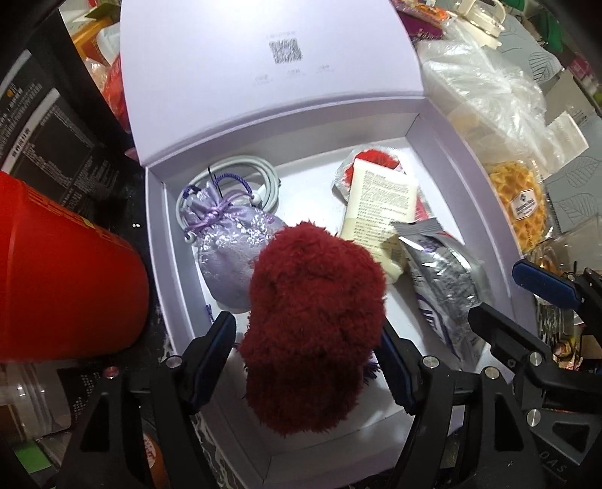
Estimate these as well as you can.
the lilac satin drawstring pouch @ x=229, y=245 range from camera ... 120 millimetres.
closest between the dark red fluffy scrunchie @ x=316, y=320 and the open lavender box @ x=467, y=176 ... The dark red fluffy scrunchie.
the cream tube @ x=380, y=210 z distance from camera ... 147 millimetres.
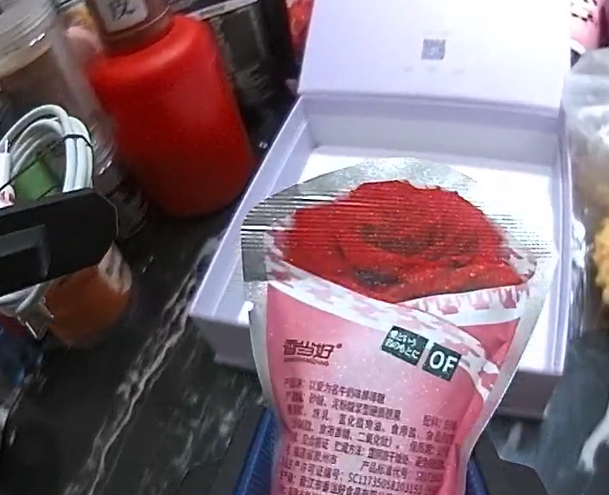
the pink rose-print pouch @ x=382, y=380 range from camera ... 103 millimetres.
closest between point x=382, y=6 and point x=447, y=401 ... Point x=447, y=401.
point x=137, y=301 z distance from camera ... 411 millimetres.
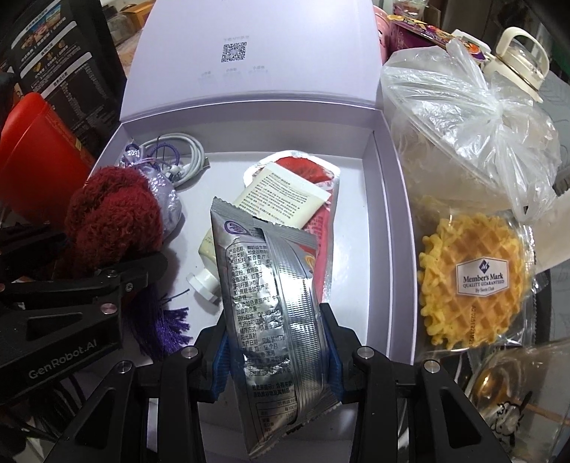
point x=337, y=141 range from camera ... 170 millimetres.
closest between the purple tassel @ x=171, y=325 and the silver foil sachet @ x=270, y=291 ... The silver foil sachet.
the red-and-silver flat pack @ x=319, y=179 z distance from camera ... 167 millimetres.
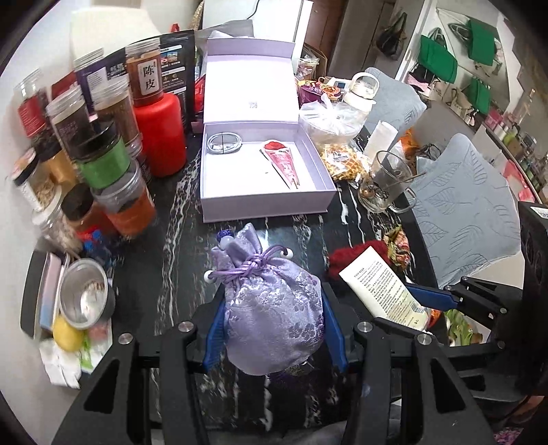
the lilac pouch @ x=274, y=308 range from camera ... 86 millimetres.
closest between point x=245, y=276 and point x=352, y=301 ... Point x=245, y=276.
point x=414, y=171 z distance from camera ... 1493 millimetres.
